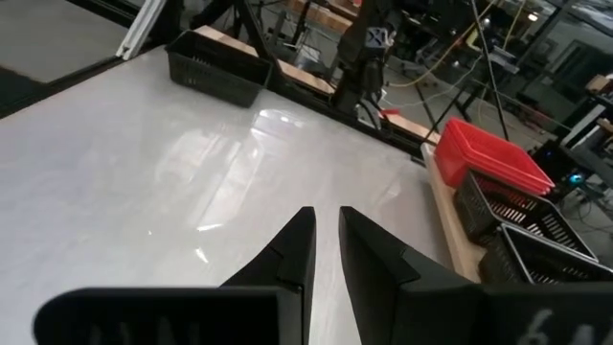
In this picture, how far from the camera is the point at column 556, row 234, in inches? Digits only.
16.8
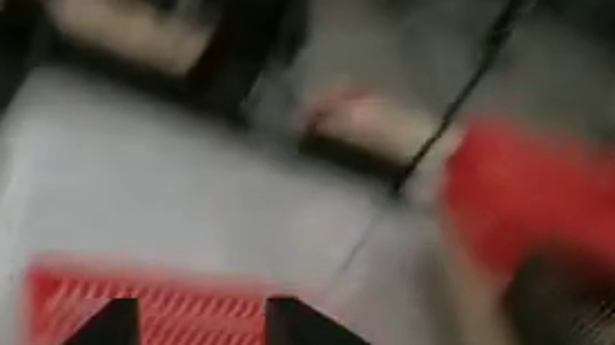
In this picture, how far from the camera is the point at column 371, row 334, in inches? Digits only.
18.6
